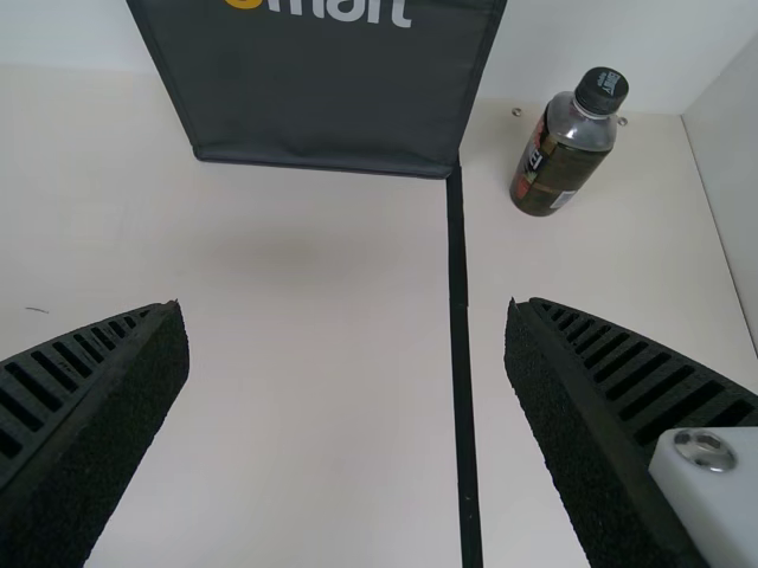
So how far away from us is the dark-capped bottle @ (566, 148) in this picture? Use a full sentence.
In camera coordinates, the dark-capped bottle @ (566, 148) has a depth of 43.1cm.

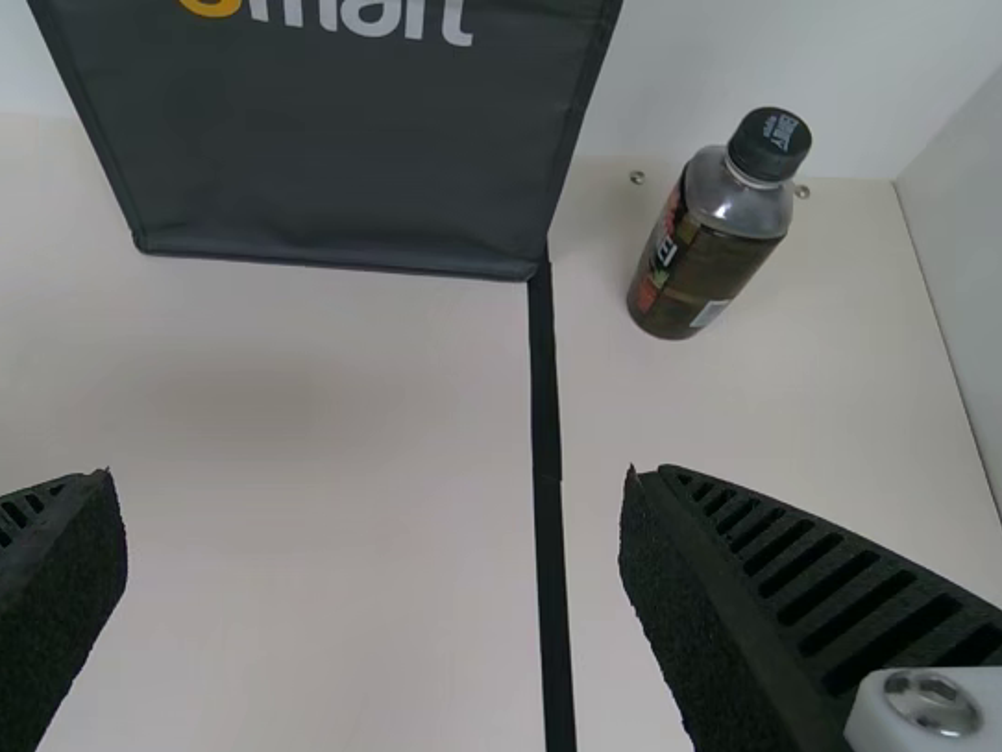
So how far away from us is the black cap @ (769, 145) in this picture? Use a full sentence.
In camera coordinates, the black cap @ (769, 145) has a depth of 39.5cm.

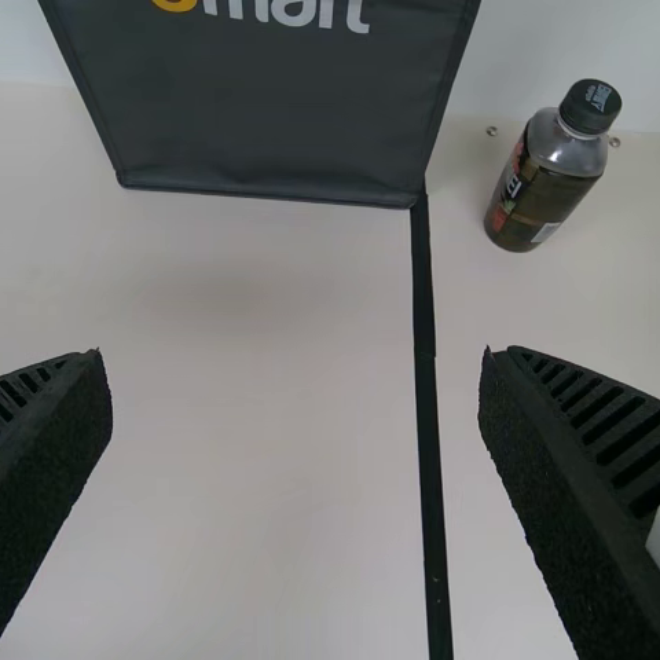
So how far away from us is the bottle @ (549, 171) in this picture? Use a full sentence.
In camera coordinates, the bottle @ (549, 171) has a depth of 43.1cm.

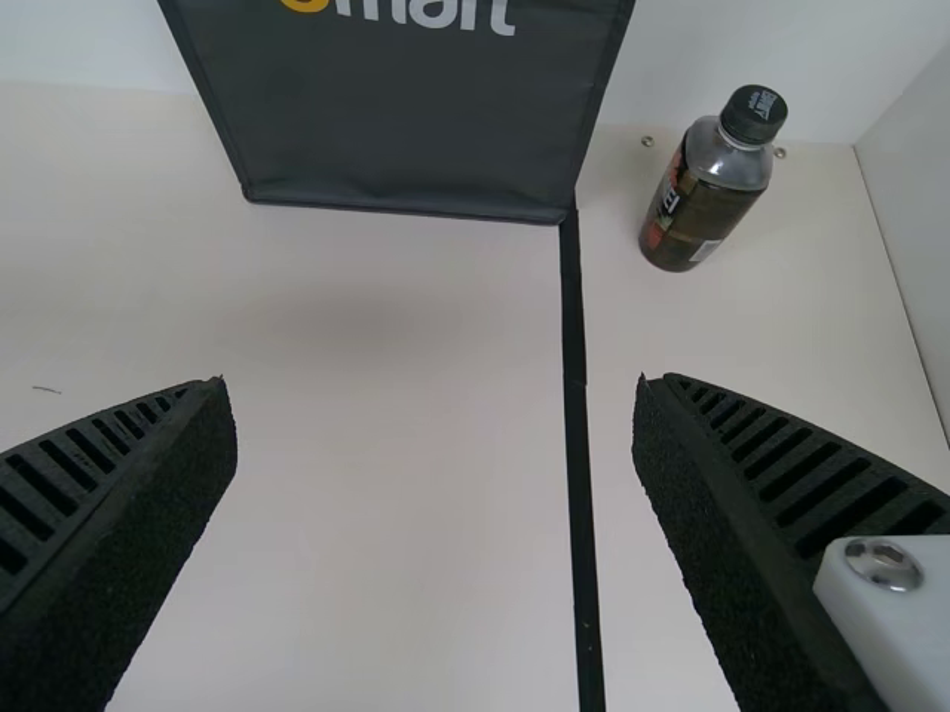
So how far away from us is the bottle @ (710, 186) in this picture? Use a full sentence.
In camera coordinates, the bottle @ (710, 186) has a depth of 43.1cm.

